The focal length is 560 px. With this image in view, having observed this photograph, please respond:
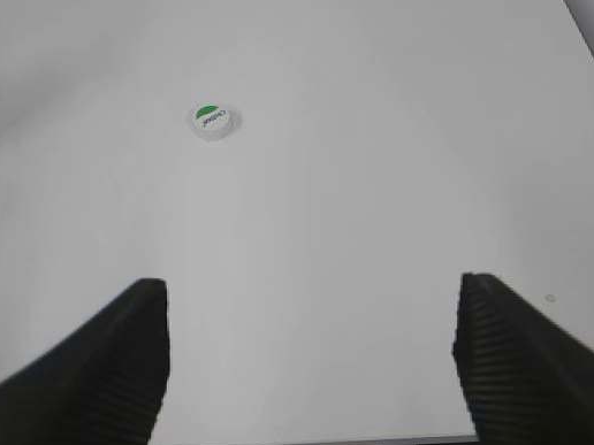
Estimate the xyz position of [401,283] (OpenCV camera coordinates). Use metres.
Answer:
(0.070, 0.041, 0.380)

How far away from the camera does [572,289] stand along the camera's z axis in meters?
0.376

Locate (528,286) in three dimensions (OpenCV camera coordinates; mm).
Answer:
(156, 43, 377)

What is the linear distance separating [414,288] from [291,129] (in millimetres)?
166

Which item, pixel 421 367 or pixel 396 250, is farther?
pixel 396 250

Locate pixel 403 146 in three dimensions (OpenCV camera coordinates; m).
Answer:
(0.085, -0.061, 0.446)

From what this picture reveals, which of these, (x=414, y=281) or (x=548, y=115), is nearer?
(x=414, y=281)

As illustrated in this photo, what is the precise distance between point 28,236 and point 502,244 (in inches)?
13.04

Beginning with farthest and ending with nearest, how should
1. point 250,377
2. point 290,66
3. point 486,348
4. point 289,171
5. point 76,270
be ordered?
point 290,66, point 289,171, point 76,270, point 250,377, point 486,348

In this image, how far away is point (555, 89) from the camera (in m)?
0.481

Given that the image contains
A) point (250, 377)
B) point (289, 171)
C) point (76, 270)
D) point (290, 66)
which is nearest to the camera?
point (250, 377)

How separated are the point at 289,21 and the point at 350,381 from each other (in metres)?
0.346

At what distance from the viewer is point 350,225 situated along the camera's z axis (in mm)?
405

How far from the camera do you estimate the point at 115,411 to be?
95 mm

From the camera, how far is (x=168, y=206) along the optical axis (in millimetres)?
416

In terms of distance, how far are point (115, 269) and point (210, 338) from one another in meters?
0.083

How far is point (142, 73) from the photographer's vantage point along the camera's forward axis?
494 millimetres

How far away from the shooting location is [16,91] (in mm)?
483

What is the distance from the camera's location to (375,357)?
35.3 cm

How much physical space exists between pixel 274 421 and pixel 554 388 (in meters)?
0.275

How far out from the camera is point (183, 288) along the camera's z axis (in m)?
0.380

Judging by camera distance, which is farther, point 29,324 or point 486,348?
point 29,324

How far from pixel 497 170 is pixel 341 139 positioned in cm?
12.5
